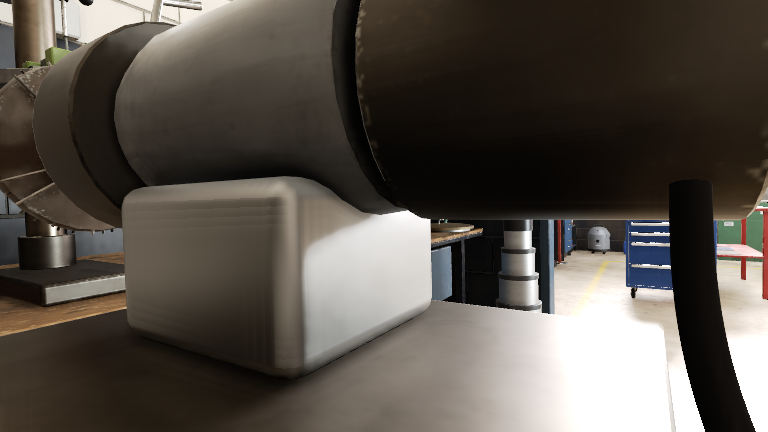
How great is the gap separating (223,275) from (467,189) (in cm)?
11.5

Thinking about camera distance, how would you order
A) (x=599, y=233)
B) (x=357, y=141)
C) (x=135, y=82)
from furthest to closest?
(x=599, y=233)
(x=135, y=82)
(x=357, y=141)

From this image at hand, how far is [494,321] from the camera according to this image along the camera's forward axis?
10.16 inches

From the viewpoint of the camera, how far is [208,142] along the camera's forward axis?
0.666 ft

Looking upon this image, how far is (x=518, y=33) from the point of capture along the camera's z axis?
0.120m

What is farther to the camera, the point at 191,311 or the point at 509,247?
the point at 509,247

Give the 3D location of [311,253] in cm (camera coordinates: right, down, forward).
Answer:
(-3.1, 1.6, 17.6)

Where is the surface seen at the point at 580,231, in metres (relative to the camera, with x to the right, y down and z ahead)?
(3.583, 0.283, 7.461)

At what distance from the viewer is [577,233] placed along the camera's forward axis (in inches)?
294.86

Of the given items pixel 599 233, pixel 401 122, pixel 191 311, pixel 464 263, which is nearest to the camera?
pixel 401 122

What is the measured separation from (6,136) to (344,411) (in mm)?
375

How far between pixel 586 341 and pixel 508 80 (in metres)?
0.160

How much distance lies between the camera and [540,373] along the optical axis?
181 millimetres

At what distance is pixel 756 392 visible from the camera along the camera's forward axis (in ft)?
6.756

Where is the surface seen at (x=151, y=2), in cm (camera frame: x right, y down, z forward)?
(-94.0, -86.3, 165.5)

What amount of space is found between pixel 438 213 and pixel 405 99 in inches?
2.25

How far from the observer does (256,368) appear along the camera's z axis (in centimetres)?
17.9

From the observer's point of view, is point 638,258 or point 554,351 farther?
point 638,258

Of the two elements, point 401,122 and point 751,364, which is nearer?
point 401,122

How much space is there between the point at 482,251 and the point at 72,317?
76.23 inches

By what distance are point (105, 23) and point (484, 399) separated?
1.895m

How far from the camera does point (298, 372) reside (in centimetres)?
17.4

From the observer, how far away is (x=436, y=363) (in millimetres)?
195
